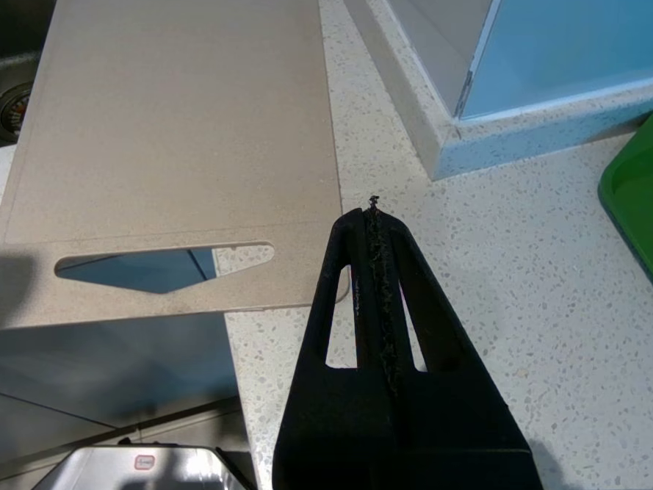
Depth ordering question: the cutting board at <183, 116> in front of the tabletop at <511, 283> relative to the camera? Yes or no?
no
The surface at <189, 419> — depth? [m] Round it.
1.10 m
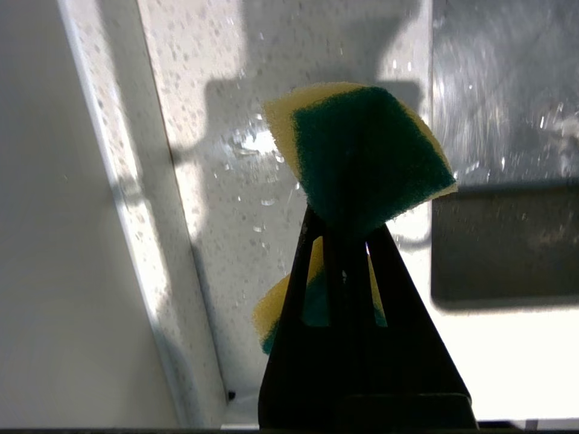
Depth ordering question: the surface at <250, 244> in front of the surface at <563, 91> relative to the camera? Yes or no?
yes
The surface at <13, 375> — depth? [m] Round it.
0.15 m
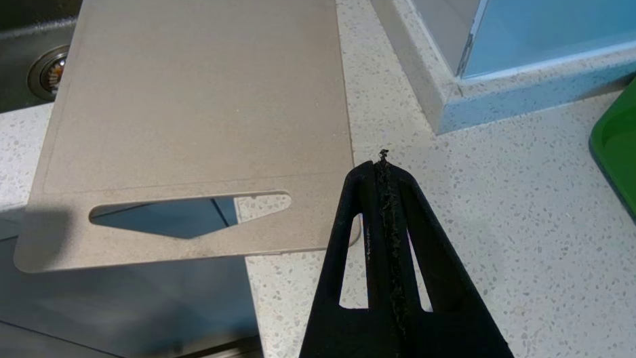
Depth ordering question: the surface at <201, 30> in front of the surface at <489, 89> relative to the camera? Yes or no?
no
The surface at <295, 321> — depth? [m] Round it.
0.29 m
